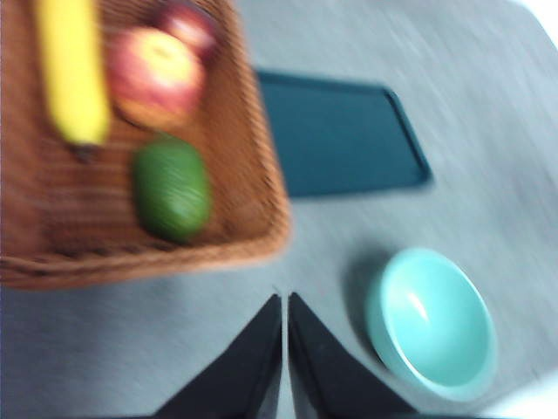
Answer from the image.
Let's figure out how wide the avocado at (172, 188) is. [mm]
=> 54mm
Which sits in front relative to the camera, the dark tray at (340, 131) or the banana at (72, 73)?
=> the banana
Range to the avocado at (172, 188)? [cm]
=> 27.3cm
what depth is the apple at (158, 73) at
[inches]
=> 11.6in
